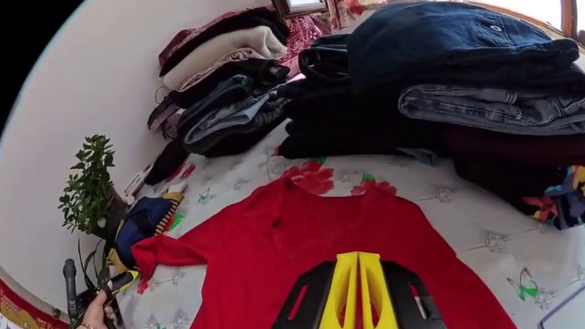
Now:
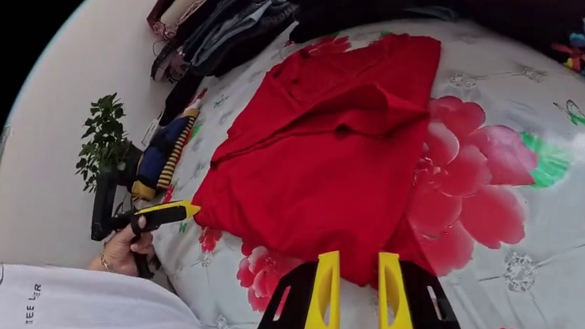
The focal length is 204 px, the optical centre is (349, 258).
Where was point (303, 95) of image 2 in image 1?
[284, 247]
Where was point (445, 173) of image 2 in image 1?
out of view
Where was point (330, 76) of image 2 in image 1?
[310, 231]
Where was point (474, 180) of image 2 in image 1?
out of view
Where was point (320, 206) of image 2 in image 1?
out of view
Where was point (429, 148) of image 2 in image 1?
out of view
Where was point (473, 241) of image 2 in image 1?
out of view
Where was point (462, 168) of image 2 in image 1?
out of view
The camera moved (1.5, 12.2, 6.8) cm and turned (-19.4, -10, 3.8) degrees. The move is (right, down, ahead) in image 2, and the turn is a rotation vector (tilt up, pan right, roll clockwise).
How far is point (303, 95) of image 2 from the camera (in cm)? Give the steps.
In image 1: (284, 247)
Lens distortion: too large to triangulate
Depth by eye ≈ 24.5 cm
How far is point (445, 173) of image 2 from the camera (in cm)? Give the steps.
In image 1: out of view, so can't triangulate
Depth by eye ≈ 16.3 cm
